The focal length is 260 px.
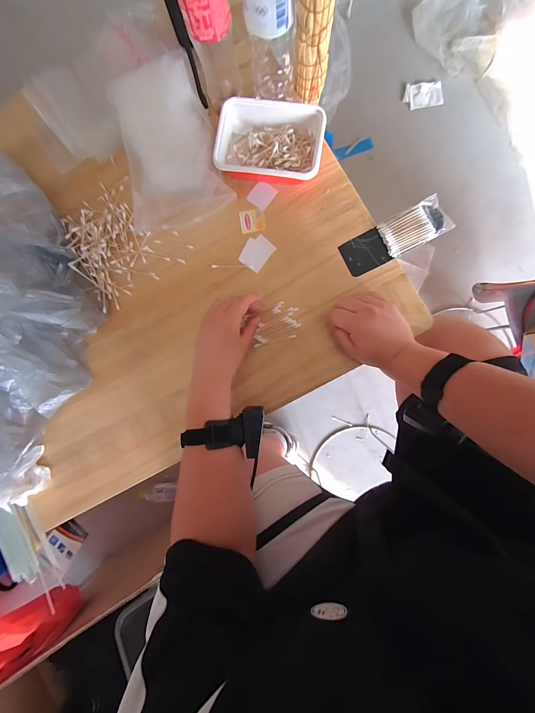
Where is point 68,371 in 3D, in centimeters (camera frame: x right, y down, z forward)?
(-35.6, 2.7, 46.7)

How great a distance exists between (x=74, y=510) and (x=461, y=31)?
171.3cm

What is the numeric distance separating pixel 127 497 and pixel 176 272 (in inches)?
36.17

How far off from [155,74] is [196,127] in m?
0.08

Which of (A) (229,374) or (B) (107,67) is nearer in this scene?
(A) (229,374)

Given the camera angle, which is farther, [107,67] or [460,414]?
[107,67]

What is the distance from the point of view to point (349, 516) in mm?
398

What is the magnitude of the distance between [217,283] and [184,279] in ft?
0.20

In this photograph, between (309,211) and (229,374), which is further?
(309,211)

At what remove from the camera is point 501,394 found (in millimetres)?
255

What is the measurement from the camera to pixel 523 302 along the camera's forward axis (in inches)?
18.63

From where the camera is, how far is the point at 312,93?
0.43 m

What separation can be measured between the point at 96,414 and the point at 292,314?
0.40 meters

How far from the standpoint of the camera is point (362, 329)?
368 mm

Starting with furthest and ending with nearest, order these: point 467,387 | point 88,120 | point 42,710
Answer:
point 42,710, point 88,120, point 467,387

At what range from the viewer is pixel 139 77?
400mm

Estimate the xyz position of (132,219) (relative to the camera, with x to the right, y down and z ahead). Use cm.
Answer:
(-23.9, -24.2, 46.3)

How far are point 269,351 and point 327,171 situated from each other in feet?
1.04

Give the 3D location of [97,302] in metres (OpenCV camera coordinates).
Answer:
(-0.300, -0.096, 0.462)

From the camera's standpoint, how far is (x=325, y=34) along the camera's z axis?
333 millimetres

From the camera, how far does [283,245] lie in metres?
0.44

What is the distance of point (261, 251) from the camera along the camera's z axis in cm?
44.6

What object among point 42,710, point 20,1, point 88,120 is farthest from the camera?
point 20,1
